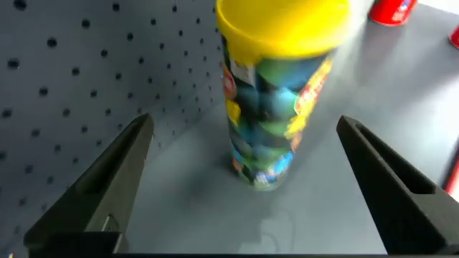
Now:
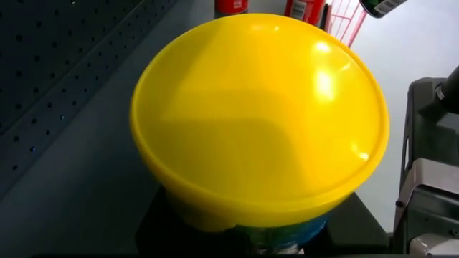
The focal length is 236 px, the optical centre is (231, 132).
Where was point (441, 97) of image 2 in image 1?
out of view
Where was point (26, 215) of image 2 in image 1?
[188, 167]
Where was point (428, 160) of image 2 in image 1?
out of view
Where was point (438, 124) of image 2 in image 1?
out of view
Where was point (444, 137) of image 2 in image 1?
out of view
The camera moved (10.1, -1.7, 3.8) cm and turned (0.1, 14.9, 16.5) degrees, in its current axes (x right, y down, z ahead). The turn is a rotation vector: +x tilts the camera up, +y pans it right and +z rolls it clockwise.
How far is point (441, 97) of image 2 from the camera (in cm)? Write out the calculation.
Match in image 1: out of view, so can't triangulate
Estimated depth: about 45.2 cm
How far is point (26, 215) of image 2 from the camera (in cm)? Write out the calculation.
Match in image 1: (188, 167)
Lens distortion: small
Without the rotation = (188, 167) rotated by (-0.1, -14.9, -16.5) degrees = (134, 191)
Disparity in x = 134 - 26 = 108 px
Pixels from centre = 134 - 231 = -97 px
Depth = (focal length * move right - pixels from centre * move ahead) / disparity = (236 * 10.1 - (-97) * 3.8) / 108 = (2383.6 - (-368.6)) / 108 = 2752.2 / 108 = 25.5 cm
